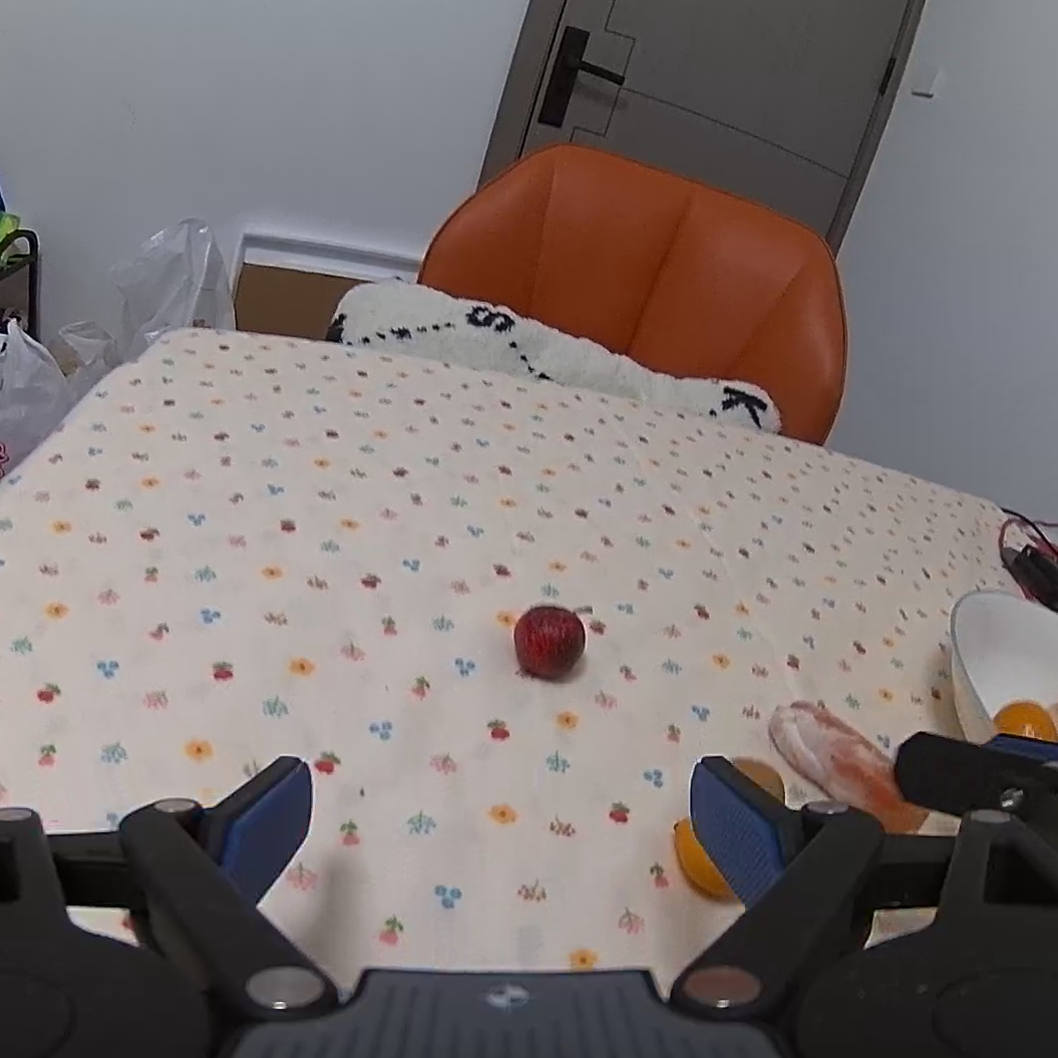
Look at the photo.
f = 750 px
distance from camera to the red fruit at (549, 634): 25.4 cm.
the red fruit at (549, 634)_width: 2.5 cm.
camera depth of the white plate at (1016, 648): 33.3 cm.
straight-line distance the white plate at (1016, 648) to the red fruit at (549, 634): 27.2 cm.
